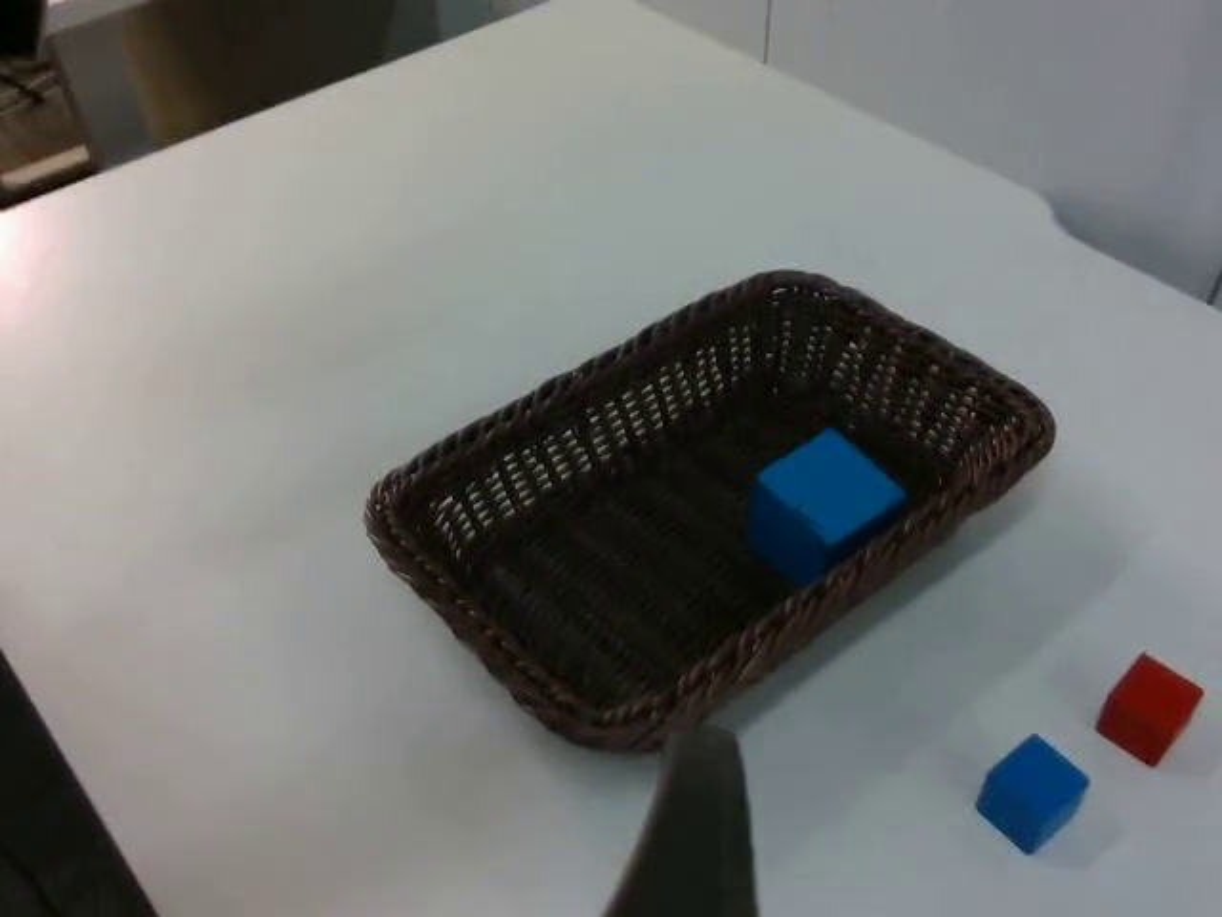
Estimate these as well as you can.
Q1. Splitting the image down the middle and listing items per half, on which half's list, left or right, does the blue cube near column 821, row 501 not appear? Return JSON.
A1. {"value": "left"}

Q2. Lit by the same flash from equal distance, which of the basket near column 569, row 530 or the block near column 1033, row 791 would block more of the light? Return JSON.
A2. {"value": "the basket"}

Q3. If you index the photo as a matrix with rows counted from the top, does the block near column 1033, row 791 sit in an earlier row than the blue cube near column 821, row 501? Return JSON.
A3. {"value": "no"}

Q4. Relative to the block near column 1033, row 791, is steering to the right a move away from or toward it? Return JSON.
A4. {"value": "toward"}

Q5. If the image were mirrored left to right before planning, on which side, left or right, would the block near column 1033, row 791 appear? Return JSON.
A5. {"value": "left"}

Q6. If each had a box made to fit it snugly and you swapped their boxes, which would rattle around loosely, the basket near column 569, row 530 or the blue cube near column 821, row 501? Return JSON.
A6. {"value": "the blue cube"}

